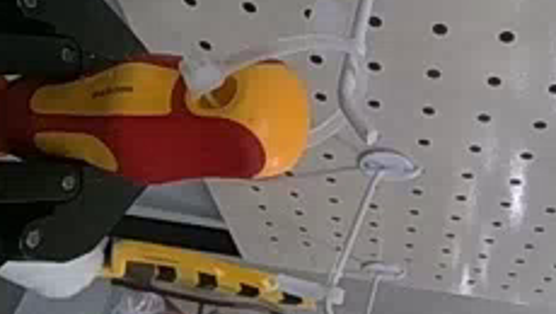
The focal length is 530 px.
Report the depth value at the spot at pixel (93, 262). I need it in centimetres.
34.2 cm
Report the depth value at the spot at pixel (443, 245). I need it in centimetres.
39.6 cm
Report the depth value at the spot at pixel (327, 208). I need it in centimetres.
39.2 cm
